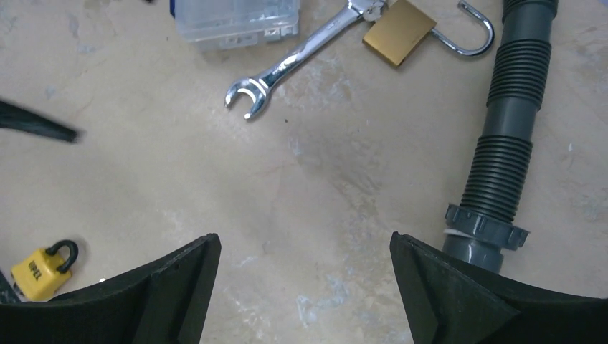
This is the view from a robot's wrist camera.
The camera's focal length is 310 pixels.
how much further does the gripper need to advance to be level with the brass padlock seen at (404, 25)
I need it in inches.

11.0 inches

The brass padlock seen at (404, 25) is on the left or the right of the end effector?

Right

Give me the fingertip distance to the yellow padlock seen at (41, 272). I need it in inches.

13.8 inches

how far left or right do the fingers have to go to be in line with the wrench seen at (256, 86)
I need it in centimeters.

Left 5.5 centimeters

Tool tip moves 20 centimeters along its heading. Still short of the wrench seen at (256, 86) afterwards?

Yep

